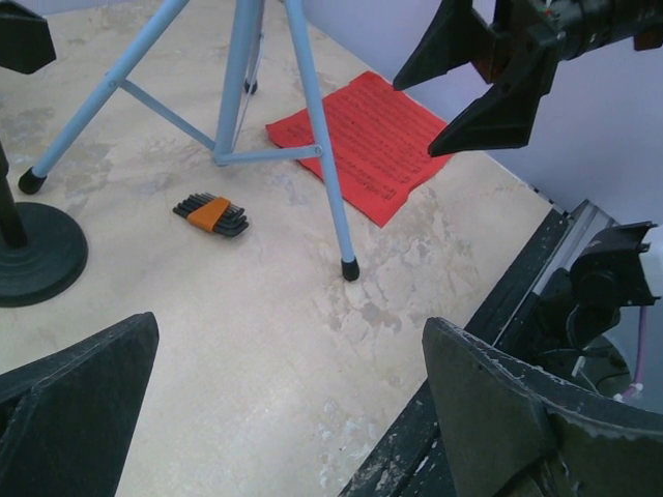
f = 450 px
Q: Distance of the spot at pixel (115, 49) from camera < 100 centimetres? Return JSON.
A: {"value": true}
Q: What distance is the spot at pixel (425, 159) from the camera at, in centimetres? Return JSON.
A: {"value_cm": 68.4}
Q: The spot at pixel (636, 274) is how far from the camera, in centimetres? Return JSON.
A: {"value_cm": 43.2}
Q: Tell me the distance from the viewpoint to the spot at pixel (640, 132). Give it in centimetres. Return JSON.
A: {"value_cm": 65.3}
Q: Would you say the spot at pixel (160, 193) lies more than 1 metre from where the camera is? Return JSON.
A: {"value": false}
